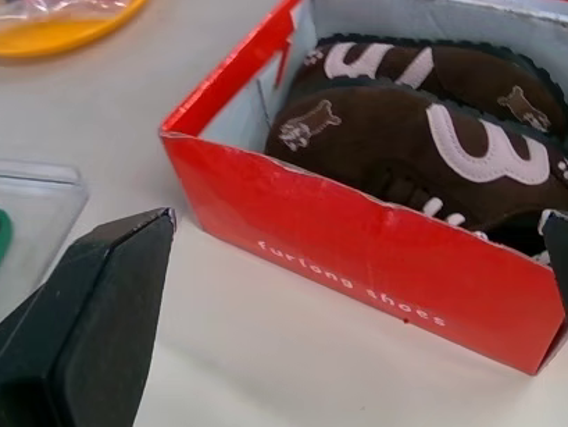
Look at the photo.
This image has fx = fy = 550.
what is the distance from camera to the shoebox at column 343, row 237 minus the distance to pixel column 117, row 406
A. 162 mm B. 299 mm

A

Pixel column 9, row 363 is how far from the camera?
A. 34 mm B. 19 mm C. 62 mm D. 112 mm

C

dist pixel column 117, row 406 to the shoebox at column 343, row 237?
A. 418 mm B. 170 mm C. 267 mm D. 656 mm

B

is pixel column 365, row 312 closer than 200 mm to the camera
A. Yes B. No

B

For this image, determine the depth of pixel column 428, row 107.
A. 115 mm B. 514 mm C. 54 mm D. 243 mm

D

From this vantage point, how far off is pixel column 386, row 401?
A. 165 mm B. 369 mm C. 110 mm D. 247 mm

D

